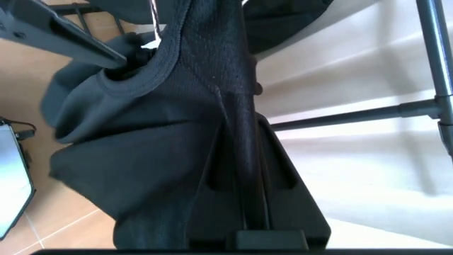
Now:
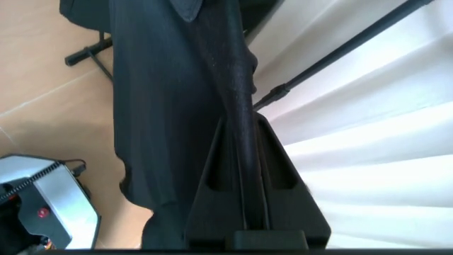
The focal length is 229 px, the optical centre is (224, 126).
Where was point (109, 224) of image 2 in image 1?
[40, 198]
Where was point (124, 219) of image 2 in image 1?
[60, 196]
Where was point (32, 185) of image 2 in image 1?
out of view
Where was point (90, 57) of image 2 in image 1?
[76, 14]
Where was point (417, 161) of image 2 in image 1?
[353, 223]
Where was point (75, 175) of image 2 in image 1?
[19, 138]
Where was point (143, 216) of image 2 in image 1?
[82, 197]
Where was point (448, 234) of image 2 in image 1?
out of view
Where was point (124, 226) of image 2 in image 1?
[57, 203]
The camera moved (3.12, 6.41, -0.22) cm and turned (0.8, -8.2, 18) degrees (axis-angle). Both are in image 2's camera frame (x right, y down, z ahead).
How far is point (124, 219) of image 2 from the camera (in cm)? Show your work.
Match in image 1: (60, 196)
Lens distortion: small
Corrected for the turn = (60, 196) rotated by (-0.8, 8.2, -18) degrees = (131, 233)
Disparity in y = 233 − 219 = 14 px
Pixels from centre = 233 − 126 = 107 px
Depth = (focal length × move down − pixels from centre × move ahead) / disparity = (229 × 6.41 − 107 × (-0.22)) / 14 = (1467.89 − (-23.54)) / 14 = 1491.43 / 14 = 106.5 cm
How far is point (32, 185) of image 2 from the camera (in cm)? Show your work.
Match in image 1: out of view, so can't triangulate
Depth by eye ≈ 75.2 cm
